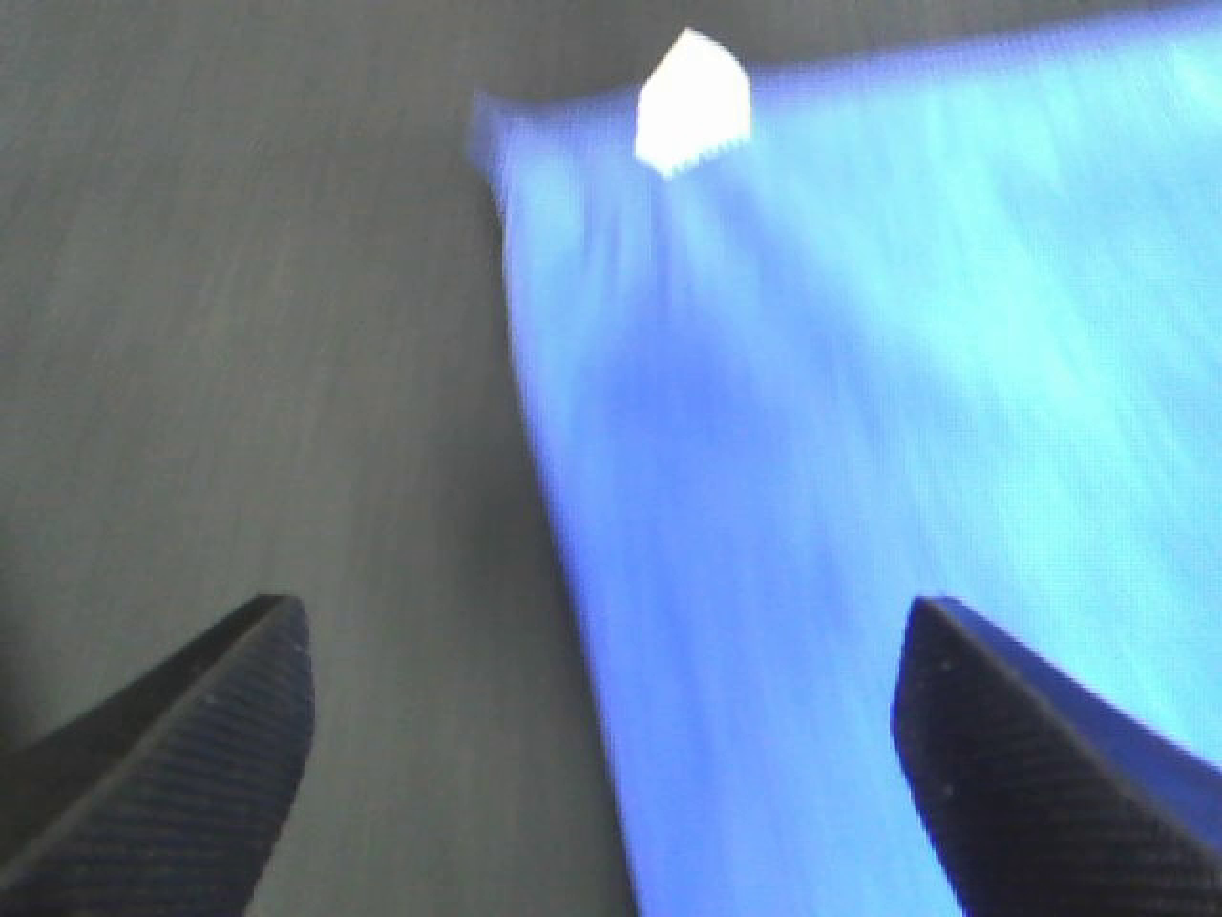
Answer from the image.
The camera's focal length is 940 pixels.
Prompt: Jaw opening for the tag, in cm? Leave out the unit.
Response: 3.3

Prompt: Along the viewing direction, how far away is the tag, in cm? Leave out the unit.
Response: 27.5

